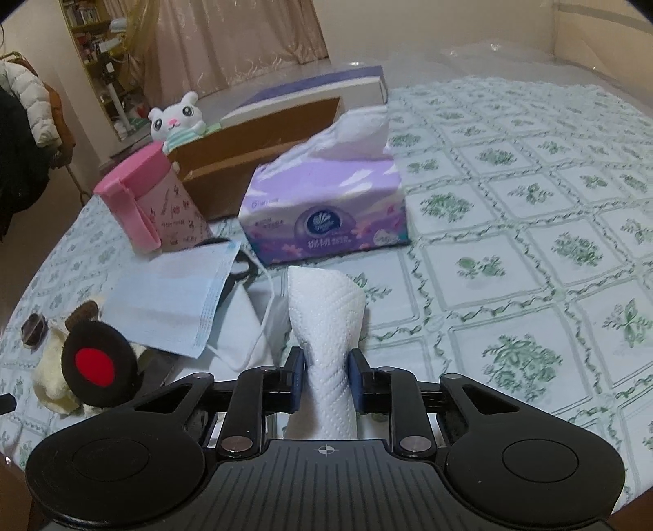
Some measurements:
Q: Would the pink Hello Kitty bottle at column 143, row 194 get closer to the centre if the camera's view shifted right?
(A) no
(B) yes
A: A
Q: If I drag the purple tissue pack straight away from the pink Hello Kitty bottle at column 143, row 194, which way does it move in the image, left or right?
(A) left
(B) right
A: B
